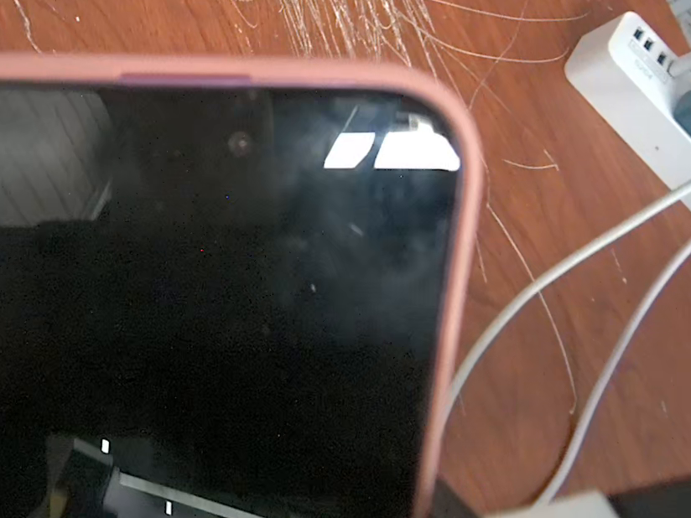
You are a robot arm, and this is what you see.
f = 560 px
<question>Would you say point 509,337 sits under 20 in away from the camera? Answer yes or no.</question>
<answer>Yes.</answer>
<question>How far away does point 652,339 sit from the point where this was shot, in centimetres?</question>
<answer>42.0 cm.</answer>
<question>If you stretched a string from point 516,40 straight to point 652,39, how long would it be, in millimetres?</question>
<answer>87 mm.</answer>
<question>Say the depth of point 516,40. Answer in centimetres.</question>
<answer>41.5 cm.</answer>
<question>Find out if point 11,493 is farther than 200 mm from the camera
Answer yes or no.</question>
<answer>No.</answer>
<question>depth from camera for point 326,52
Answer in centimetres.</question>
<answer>32.9 cm.</answer>
